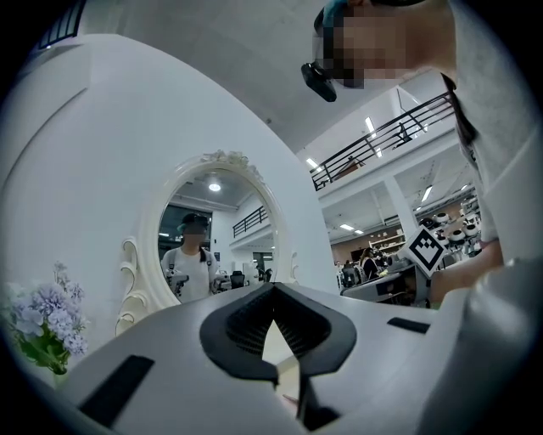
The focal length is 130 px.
### please estimate depth for the spot at column 171, row 303
Measure in inches.
9.1

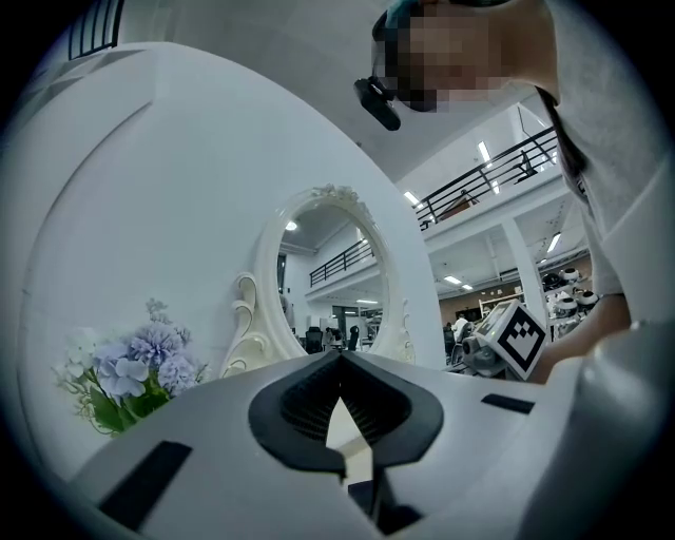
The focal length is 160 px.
### please estimate depth for the spot at column 212, row 313
Measure in inches.
10.7

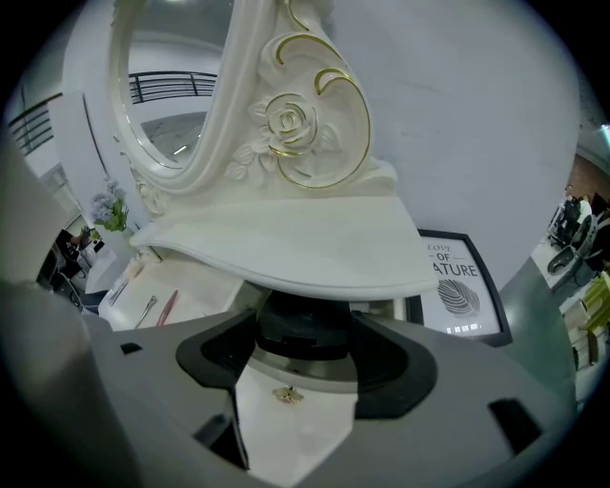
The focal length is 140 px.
### please estimate depth for the spot at column 422, row 167
Measure in inches.
6.6

